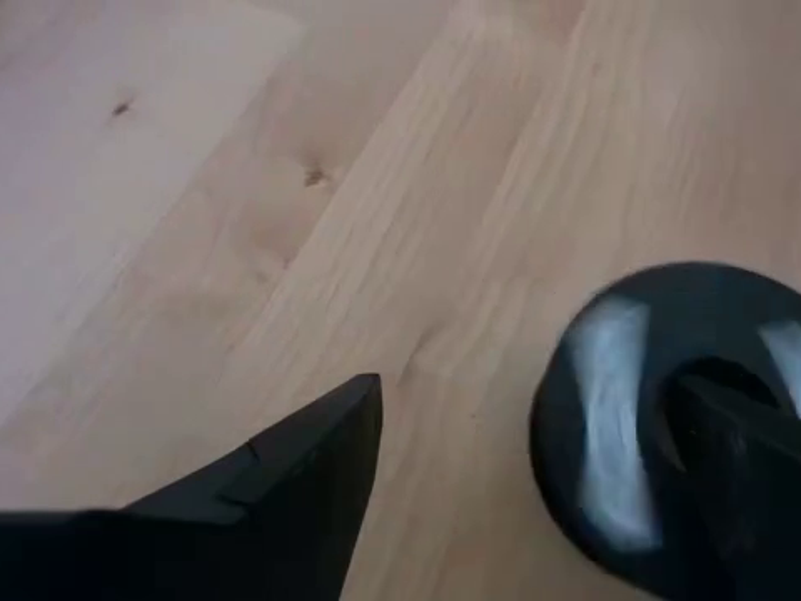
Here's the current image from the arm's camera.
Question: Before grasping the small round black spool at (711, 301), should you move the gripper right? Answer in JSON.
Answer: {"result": true}

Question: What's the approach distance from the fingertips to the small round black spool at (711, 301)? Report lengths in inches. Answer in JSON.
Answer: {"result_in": 0.4}

